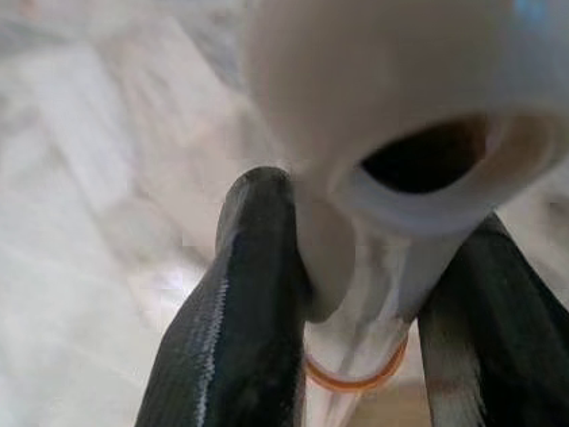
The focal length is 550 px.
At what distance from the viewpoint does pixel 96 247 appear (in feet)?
2.84

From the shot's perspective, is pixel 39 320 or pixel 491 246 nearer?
pixel 491 246

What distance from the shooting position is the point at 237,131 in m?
0.96

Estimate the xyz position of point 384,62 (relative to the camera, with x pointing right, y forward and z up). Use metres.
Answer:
(0.012, 0.064, 0.018)

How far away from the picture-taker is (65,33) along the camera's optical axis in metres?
1.03

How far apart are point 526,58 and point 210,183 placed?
87.1cm

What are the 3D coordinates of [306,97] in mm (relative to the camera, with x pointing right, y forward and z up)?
(3, 71, 15)

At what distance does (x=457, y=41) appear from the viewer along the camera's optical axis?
6.1cm

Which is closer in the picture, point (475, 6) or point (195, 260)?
point (475, 6)

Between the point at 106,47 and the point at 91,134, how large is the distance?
0.19 m

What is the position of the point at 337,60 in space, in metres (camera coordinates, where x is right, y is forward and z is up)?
(0.007, 0.066, 0.019)

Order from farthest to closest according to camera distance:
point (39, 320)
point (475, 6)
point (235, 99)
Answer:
point (235, 99), point (39, 320), point (475, 6)

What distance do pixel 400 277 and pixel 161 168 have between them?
2.907ft

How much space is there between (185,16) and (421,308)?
1.08 m

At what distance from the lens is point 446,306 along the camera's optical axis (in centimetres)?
7.1

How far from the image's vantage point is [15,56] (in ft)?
3.27

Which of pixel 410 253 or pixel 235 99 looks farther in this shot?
pixel 235 99

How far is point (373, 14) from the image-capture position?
0.203ft

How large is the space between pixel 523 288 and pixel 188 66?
1.01m

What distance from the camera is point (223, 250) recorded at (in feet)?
0.24

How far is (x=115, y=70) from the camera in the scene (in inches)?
39.33

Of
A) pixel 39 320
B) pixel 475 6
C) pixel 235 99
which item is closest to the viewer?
pixel 475 6

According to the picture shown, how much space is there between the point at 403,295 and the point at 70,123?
96.5 centimetres
